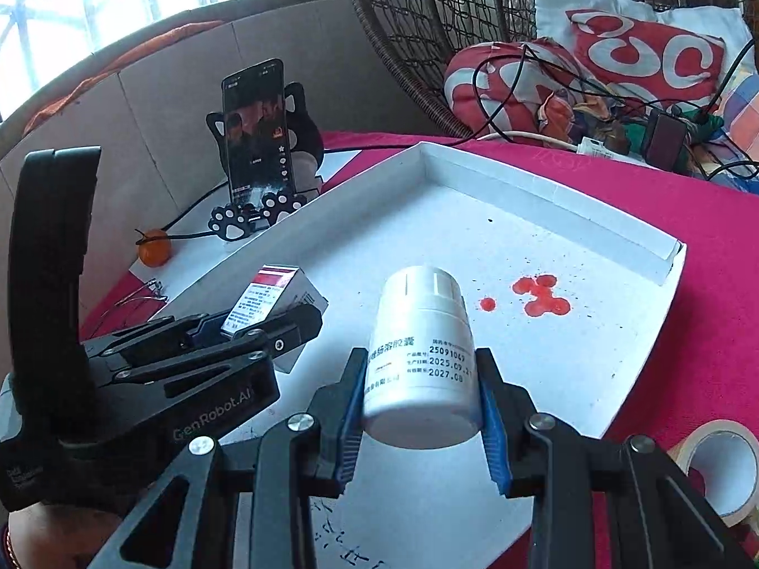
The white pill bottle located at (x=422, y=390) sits 0.085 m from the camera.
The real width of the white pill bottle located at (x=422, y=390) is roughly 0.032 m.
